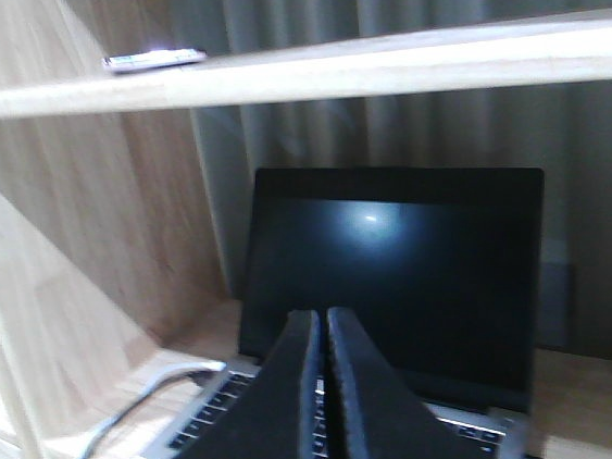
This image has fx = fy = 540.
The z-distance from the camera to the point at (65, 412) is 56.5 cm.
In the real scene, the point at (584, 59) and the point at (10, 262) are separated by 48.7 cm, point to point.
Seen from the camera, the point at (10, 262) lies at a depth of 50.0 cm.
The 3D distance between the point at (66, 26) and the point at (161, 63) comes to 21.2 cm.
Between the point at (66, 26) and the point at (161, 63), the more distant from the lens is the point at (66, 26).
